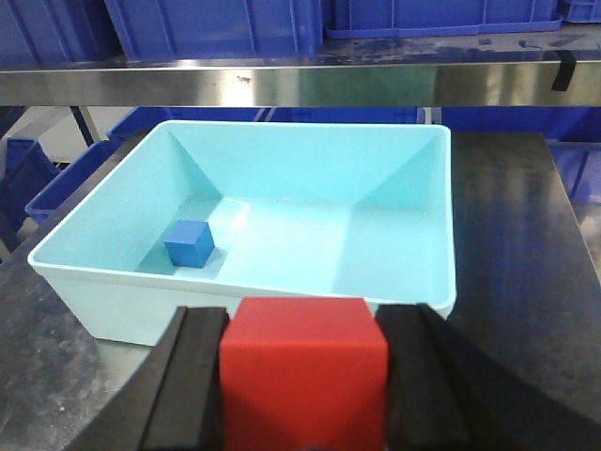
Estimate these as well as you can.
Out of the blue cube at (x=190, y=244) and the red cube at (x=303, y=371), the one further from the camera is the blue cube.
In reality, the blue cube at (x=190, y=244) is 5.3 centimeters wide.
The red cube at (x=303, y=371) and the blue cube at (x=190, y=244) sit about 38.4 centimeters from each other.
